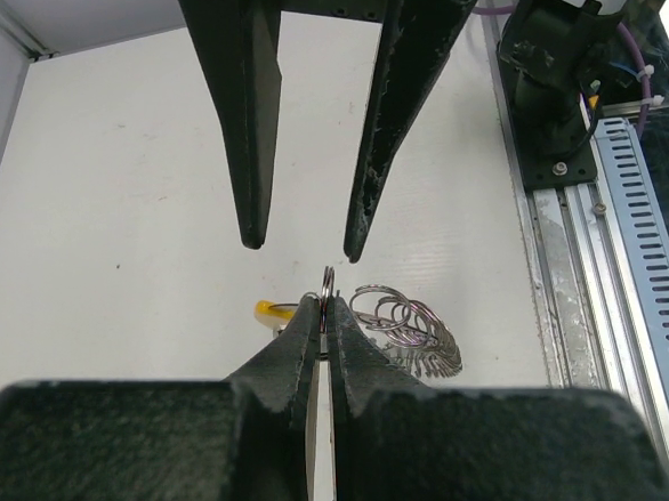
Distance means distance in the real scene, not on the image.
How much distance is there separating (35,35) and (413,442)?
0.961 meters

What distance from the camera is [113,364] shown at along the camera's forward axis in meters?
0.496

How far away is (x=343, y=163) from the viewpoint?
20.54 inches

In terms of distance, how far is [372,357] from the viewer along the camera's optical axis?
92 millimetres

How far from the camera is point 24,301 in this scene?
55.4 centimetres

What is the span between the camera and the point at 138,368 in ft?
1.599

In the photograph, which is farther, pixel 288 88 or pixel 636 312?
pixel 288 88

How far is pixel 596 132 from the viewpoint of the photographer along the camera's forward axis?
47.2 centimetres

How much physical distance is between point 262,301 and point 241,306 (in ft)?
0.160

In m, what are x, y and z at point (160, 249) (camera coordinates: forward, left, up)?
(0.537, 0.211, 0.001)

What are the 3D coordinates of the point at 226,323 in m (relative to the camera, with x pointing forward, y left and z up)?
(0.483, 0.117, -0.079)

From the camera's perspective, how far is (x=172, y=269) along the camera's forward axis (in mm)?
522

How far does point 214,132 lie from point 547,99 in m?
0.393

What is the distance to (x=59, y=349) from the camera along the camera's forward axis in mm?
518

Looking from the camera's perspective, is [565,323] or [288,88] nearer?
[565,323]

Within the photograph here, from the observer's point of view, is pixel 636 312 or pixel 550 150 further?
pixel 550 150

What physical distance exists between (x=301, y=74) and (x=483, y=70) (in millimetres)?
226

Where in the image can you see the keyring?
(327, 275)
